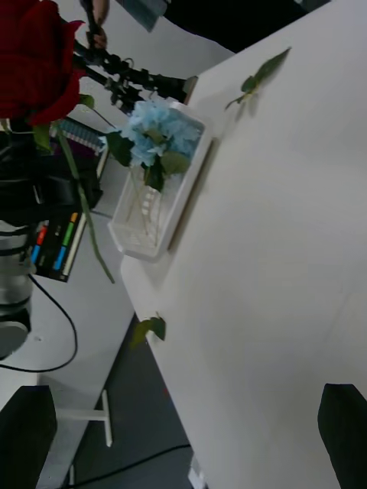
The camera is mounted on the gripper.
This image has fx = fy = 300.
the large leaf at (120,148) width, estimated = 5.5 centimeters
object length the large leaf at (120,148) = 7.9 centimeters
